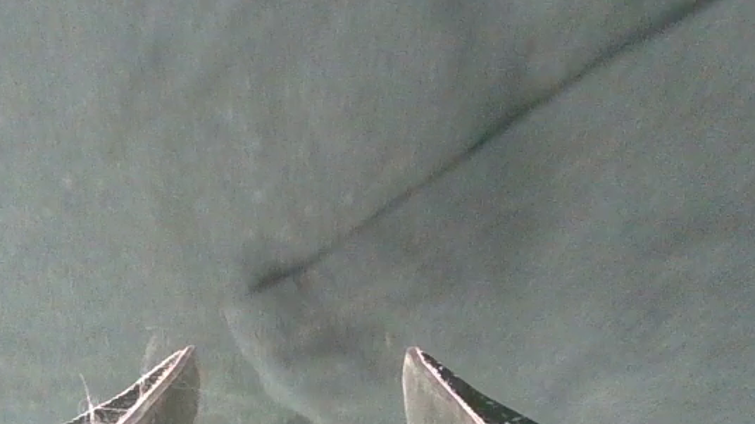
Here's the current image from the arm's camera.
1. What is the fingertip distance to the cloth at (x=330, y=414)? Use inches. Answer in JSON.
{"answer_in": 2.6}
